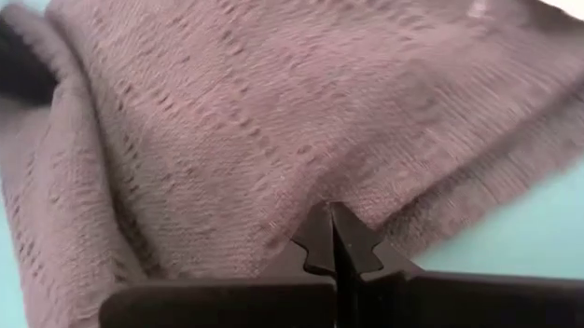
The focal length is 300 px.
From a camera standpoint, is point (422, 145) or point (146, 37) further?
point (146, 37)

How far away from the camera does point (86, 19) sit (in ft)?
0.560

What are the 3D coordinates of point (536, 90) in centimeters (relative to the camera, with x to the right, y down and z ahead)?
(8.2, -2.5, 10.0)

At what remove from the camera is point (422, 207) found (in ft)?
0.345

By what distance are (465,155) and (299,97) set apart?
2.56 inches

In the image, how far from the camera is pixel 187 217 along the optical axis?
12.8 centimetres

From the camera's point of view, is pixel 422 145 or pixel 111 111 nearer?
pixel 422 145

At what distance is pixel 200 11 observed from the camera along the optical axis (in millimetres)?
147

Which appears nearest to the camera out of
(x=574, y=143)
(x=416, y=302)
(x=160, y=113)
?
(x=416, y=302)

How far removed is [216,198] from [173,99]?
0.173ft

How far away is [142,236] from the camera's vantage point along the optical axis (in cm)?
13.5

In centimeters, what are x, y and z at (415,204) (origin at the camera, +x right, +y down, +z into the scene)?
(4.3, 1.4, 10.6)

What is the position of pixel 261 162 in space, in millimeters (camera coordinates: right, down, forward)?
(-12, -1, 122)

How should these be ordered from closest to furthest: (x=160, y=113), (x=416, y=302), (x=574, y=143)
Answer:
(x=416, y=302) → (x=574, y=143) → (x=160, y=113)

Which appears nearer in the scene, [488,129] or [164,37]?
[488,129]

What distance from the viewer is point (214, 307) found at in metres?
0.034

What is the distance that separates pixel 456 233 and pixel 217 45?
0.417ft

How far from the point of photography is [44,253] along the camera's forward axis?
12.2 centimetres

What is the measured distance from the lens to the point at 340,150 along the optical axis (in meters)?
0.113

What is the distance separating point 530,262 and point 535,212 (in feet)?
0.052

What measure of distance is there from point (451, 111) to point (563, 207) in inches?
1.80

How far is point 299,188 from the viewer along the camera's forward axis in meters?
0.113

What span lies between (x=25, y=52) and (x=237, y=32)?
0.388 feet
